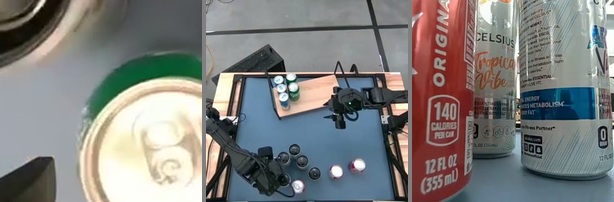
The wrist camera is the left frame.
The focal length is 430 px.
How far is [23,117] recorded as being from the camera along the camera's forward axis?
0.884 ft

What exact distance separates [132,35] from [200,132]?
137mm

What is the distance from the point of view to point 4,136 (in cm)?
27.3

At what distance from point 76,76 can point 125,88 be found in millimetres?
141

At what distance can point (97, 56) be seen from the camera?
254 mm

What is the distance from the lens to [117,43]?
0.821ft

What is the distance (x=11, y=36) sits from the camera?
100mm

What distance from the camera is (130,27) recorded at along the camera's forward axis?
0.247 metres

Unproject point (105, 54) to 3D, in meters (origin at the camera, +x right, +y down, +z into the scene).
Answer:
(0.003, -0.027, 0.253)

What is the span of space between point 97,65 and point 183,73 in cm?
13.9

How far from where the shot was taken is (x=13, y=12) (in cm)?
9.7

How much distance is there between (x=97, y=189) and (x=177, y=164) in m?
0.024

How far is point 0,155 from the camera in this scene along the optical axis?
0.277 metres

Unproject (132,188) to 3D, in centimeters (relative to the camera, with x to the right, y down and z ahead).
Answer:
(0.9, 2.5, 12.4)

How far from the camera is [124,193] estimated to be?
125 millimetres

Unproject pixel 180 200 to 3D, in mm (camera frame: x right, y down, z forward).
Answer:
(23, 29, 123)
